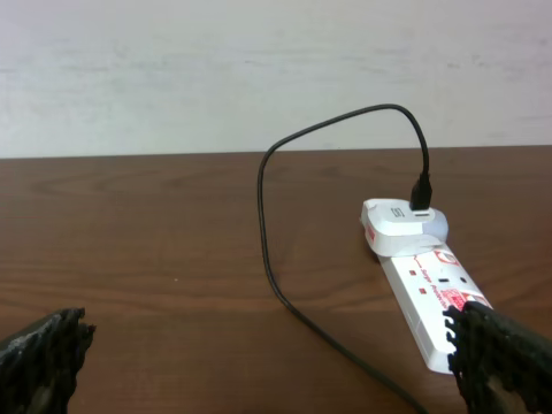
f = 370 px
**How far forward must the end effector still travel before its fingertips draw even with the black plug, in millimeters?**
241

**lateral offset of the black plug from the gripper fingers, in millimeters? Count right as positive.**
+145

